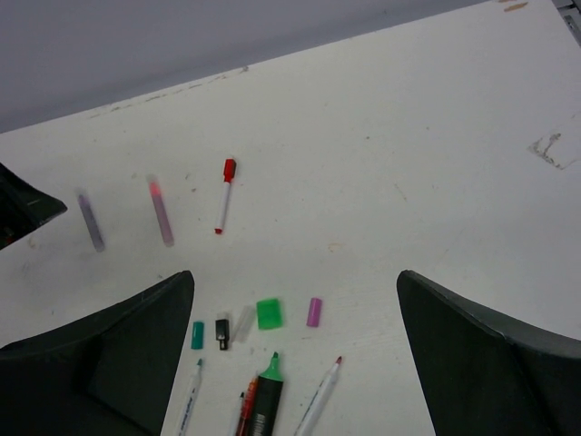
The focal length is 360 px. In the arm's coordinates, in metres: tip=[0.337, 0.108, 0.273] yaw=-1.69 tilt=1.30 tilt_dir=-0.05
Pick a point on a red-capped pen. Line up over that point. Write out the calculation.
Red-capped pen: at (231, 163)
Going straight down, the gripper lands at: (354, 335)
Error right in the image ≈ -0.151 m
Error up in the image ≈ 0.225 m
Image right, in the arm's axes = (cos(yaw), sin(yaw)) = (cos(-1.69), sin(-1.69)) = (-0.119, -0.993)
Image up, in the arm's axes = (-sin(yaw), cos(yaw)) = (0.993, -0.119)
Move = error right × image right + error up × image up = -0.151 × (-0.119, -0.993) + 0.225 × (0.993, -0.119) = (0.241, 0.123) m
Goal = tip + move = (0.337, 0.108) + (0.241, 0.123) = (0.578, 0.231) m
Distance to move = √(0.241² + 0.123²) = 0.271 m
Lined up before the move (within 0.02 m)? 0.271 ≥ 0.02, so no
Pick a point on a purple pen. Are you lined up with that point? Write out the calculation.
Purple pen: at (154, 186)
Going straight down, the gripper lands at: (354, 335)
Error right in the image ≈ -0.271 m
Error up in the image ≈ 0.209 m
Image right, in the arm's axes = (cos(yaw), sin(yaw)) = (cos(-1.69), sin(-1.69)) = (-0.119, -0.993)
Image up, in the arm's axes = (-sin(yaw), cos(yaw)) = (0.993, -0.119)
Move = error right × image right + error up × image up = -0.271 × (-0.119, -0.993) + 0.209 × (0.993, -0.119) = (0.240, 0.244) m
Goal = tip + move = (0.337, 0.108) + (0.240, 0.244) = (0.577, 0.352) m
Distance to move = √(0.240² + 0.244²) = 0.342 m
Lined up (within 0.02 m)? 0.342 ≥ 0.02, so no
